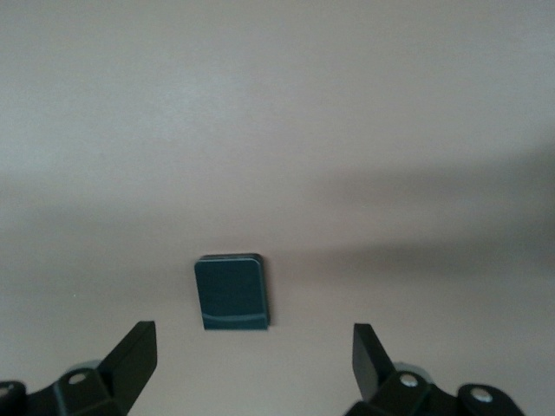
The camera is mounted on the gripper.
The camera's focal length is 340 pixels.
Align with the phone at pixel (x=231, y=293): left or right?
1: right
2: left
2
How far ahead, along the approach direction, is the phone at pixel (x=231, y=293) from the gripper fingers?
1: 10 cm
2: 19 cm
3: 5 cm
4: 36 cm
2
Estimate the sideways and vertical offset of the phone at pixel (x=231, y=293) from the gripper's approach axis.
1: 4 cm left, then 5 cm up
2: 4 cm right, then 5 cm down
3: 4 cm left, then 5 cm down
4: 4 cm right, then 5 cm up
3
